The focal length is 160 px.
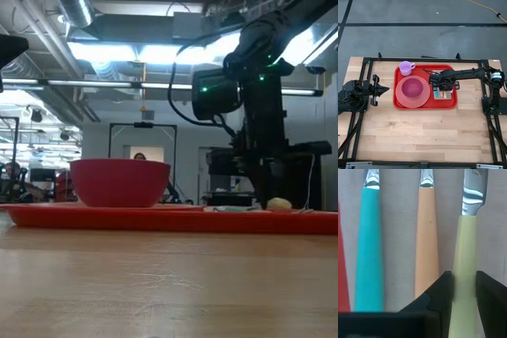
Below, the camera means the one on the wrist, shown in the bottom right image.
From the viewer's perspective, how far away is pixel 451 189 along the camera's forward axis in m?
0.11

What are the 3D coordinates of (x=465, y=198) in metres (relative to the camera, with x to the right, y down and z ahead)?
(0.029, -0.036, 0.104)

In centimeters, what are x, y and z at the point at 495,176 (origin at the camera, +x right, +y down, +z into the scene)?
(4.9, -5.2, 10.3)

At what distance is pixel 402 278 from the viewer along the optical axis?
123 millimetres

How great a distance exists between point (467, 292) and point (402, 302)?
5.2cm

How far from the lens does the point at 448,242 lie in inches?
4.56

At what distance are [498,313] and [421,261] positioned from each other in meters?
0.06

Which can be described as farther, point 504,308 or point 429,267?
point 429,267

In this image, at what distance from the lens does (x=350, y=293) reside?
131 mm

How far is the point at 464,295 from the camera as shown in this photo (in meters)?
0.10

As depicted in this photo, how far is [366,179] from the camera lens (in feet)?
0.36

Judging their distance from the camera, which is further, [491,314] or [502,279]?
[502,279]

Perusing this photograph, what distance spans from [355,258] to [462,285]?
7.7 cm

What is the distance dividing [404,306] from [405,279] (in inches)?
0.86

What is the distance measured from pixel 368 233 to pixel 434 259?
0.152 ft

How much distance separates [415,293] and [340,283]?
0.06 m

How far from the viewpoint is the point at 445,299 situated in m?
0.07

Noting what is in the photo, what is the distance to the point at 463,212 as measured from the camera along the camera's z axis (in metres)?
0.10

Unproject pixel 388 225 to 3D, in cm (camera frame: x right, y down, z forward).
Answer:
(-2.3, -1.9, 11.6)

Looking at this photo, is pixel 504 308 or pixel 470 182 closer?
pixel 504 308

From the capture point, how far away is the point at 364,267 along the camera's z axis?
115 millimetres
